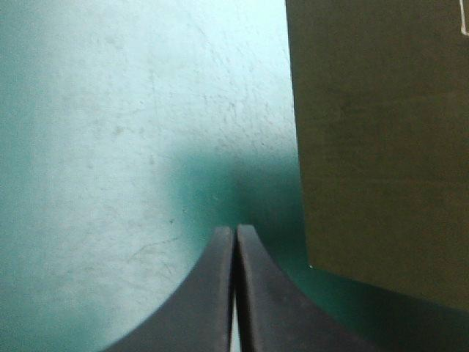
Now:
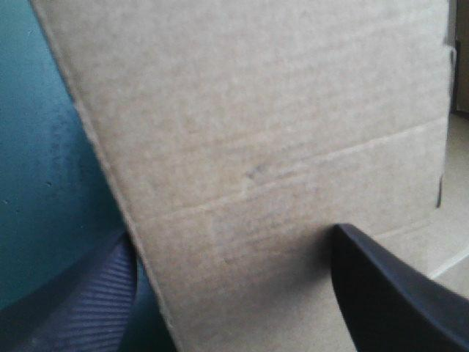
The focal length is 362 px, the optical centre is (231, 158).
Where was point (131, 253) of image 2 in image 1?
on the gripper
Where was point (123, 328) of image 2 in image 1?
on the gripper
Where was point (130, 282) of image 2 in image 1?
on the gripper
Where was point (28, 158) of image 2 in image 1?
[207, 190]
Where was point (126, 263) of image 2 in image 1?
on the gripper
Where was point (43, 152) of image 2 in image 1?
[217, 186]
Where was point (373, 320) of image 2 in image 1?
on the gripper
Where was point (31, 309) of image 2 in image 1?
on the gripper
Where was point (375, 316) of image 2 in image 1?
on the gripper
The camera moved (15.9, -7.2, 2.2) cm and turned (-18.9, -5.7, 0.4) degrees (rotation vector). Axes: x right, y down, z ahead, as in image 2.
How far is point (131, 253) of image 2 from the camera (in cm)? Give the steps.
Match in image 1: it moves with the camera, so can't triangulate
Depth by eye ≈ 11.3 cm
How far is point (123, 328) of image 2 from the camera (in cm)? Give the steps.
Match in image 1: it moves with the camera, so can't triangulate
Depth by eye ≈ 10.8 cm
